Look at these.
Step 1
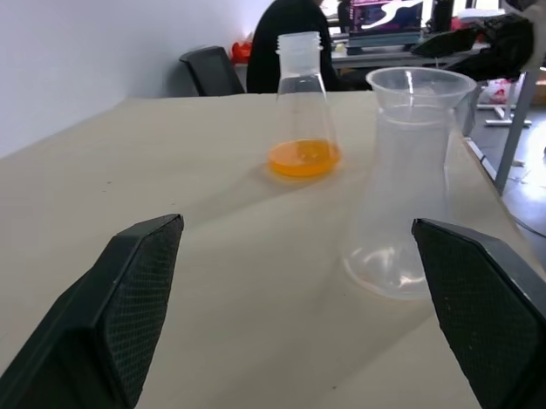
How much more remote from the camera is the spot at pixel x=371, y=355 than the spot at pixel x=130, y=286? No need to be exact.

15 cm

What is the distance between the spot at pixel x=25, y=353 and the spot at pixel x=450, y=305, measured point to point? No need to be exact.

9 cm

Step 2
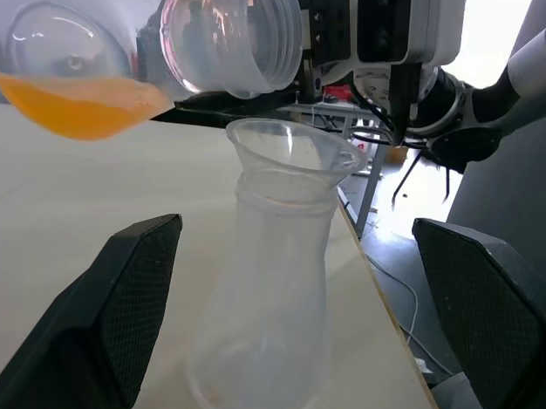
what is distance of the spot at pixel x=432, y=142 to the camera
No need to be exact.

36 cm

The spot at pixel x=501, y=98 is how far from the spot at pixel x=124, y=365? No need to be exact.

38 cm

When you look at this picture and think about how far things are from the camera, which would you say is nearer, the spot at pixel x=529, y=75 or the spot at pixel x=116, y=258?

The spot at pixel x=116, y=258

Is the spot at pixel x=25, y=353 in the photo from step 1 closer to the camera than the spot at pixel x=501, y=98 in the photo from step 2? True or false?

True

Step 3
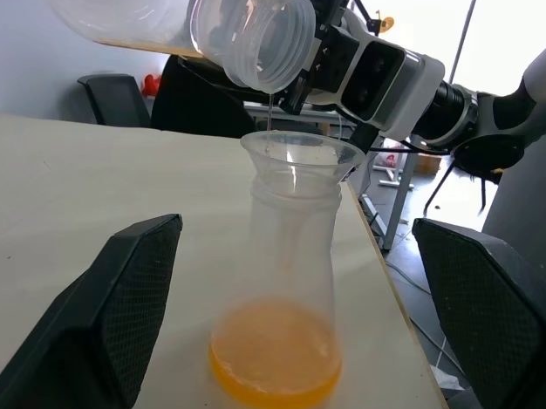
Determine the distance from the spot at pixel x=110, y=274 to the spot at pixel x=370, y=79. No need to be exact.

20 cm

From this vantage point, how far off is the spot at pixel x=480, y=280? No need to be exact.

7 cm

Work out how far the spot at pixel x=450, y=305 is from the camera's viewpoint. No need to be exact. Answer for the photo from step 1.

8 cm

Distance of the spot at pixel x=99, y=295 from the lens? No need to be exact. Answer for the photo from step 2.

6 cm

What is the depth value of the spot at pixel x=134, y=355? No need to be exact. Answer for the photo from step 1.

7 cm

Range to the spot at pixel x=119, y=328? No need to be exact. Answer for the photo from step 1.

6 cm

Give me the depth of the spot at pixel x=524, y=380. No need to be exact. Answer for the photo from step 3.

6 cm

